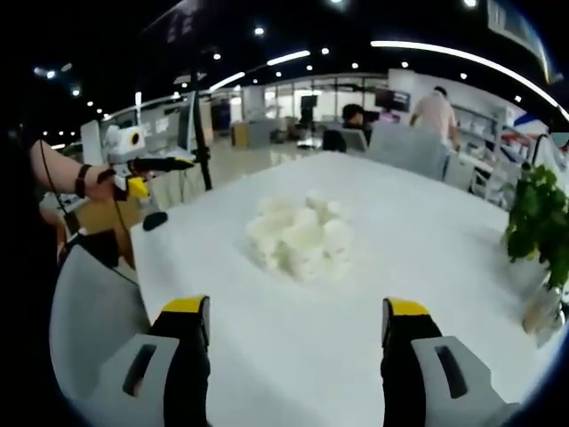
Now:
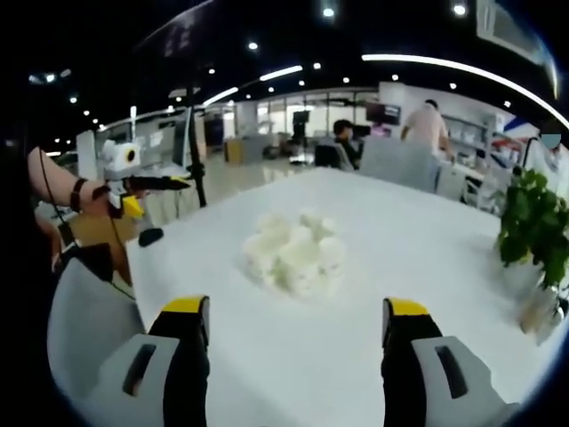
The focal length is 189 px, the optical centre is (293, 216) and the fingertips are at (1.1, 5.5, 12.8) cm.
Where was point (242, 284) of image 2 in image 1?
[245, 267]
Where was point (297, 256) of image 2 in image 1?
[301, 239]
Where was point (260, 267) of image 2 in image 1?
[263, 250]
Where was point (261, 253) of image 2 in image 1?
[265, 236]
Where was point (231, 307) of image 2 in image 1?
[234, 291]
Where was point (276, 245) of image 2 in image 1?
[279, 228]
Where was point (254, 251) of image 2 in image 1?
[258, 234]
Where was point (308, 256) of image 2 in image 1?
[313, 240]
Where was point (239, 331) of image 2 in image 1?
[241, 316]
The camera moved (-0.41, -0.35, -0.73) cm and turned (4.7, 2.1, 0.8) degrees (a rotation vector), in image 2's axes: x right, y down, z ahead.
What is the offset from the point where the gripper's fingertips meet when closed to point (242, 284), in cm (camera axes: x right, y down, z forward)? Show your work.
Match in image 1: (245, 267)
Lens distortion: small
Corrected for the turn = (245, 267) rotated by (-4.7, -2.1, -0.8) degrees = (237, 285)
Parallax in x = 237 - 242 = -5 px, too small to triangulate
Depth ≈ 35.4 cm
Right of the camera ≈ -10.4 cm
Down from the camera ≈ 13.6 cm
Offset = (right, down, depth) - fingertips = (-10.4, 13.6, 35.4) - (1.1, 5.5, 12.8) = (-11.5, 8.1, 22.6) cm
If I closed now, would that point be between the fingertips? no
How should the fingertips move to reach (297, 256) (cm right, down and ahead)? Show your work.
Match in image 1: (301, 239)
Lens distortion: small
Corrected for the turn = (301, 239) rotated by (-4.7, -2.1, -0.8) degrees = (295, 255)
Parallax in x = 295 - 297 = -2 px, too small to triangulate
Depth ≈ 31.3 cm
Right of the camera = (x - centre x) · depth / focal length = (297 - 293) · 31.3 / 189 = 0.7 cm
Down from the camera = (y - centre y) · depth / focal length = (256 - 216) · 31.3 / 189 = 6.6 cm
Offset = (right, down, depth) - fingertips = (0.7, 6.6, 31.3) - (1.1, 5.5, 12.8) = (-0.4, 1.1, 18.5) cm
If I closed now, would that point be between the fingertips? no
